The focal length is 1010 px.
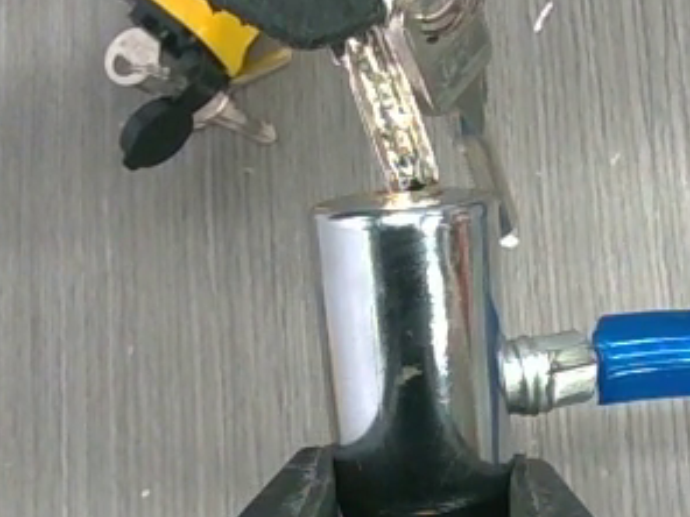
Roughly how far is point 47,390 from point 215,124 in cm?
9.9

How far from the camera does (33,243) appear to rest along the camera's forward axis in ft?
1.111

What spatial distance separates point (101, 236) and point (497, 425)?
224 mm

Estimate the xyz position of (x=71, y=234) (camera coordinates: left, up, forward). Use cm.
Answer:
(8.7, 0.7, 33.5)

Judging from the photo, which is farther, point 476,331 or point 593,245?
point 593,245

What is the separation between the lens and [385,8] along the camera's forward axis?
0.428 feet

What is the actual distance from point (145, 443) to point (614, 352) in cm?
20.3

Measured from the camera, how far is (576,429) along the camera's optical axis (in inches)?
10.43

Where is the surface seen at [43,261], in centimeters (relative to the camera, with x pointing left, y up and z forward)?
(9.6, -0.2, 33.6)

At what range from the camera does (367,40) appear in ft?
0.433

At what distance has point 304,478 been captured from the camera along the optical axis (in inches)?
5.11

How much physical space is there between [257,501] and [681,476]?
16.7 centimetres

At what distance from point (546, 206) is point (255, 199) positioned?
0.090 meters

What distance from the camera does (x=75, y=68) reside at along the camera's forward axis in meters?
0.349

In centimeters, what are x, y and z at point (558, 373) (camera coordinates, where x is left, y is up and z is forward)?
(-2.9, -1.6, 13.3)

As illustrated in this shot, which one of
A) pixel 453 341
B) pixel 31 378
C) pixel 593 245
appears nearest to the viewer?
pixel 453 341

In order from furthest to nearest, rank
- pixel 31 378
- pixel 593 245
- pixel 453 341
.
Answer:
pixel 31 378
pixel 593 245
pixel 453 341

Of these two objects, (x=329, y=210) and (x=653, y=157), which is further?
(x=653, y=157)

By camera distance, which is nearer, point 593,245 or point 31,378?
point 593,245

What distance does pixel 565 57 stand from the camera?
291 mm

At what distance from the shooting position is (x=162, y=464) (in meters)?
0.305

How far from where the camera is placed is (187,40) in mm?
304

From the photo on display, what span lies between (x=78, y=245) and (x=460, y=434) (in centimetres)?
23.1
